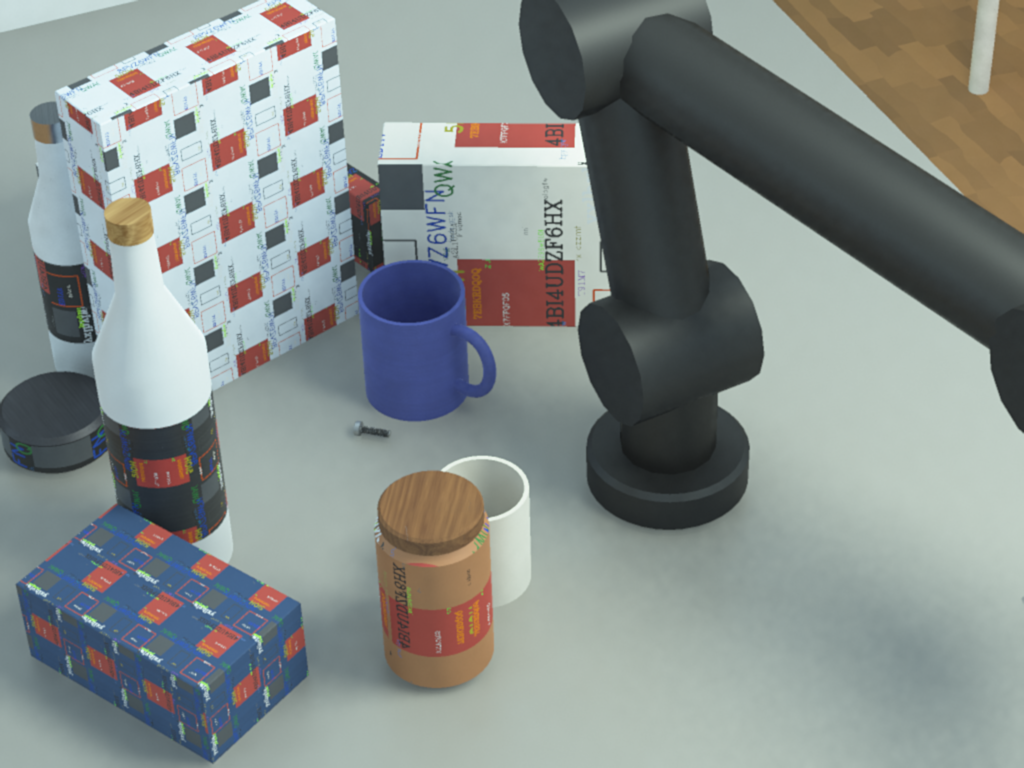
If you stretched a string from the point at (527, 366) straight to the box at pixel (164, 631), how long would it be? Roughly 0.43 metres
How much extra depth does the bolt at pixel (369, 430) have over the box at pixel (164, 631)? Roughly 0.24 metres
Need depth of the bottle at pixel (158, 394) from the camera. Roughly 1.62 metres
